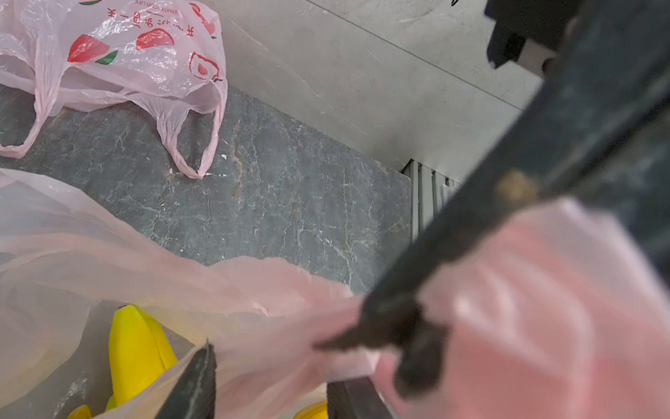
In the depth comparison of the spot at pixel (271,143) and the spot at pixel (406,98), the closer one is the spot at pixel (271,143).
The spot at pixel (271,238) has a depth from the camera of 474 mm.
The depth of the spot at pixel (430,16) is 589 mm.
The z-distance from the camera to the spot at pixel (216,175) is 494 mm.
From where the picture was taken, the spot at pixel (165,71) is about 493 mm away.
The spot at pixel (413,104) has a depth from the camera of 690 mm.
